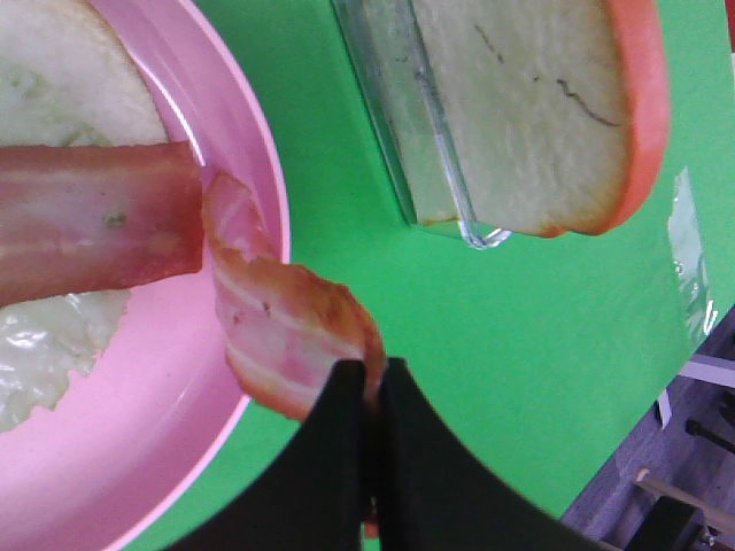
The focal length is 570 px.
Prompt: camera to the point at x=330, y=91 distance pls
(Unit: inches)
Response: ~10.0 in

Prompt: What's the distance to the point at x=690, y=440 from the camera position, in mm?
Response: ~2121 mm

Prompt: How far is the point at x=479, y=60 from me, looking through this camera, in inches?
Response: ~7.9 in

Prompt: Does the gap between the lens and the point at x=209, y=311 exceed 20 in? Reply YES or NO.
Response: NO

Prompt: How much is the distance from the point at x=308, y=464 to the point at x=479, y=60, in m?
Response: ~0.162 m

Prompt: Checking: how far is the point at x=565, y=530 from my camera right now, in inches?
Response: ~2.4 in

